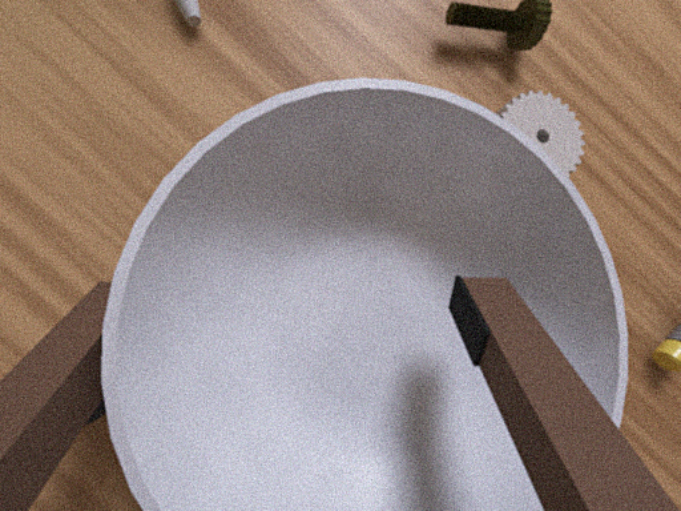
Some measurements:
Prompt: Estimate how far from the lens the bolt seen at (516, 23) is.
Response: 13.7 centimeters

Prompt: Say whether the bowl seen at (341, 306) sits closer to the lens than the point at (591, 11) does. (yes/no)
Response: yes

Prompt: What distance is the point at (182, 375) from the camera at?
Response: 9.3 centimeters

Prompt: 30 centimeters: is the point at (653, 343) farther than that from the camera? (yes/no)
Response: no

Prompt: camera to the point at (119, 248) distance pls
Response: 11.4 centimeters

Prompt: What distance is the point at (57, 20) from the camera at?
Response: 11.9 centimeters

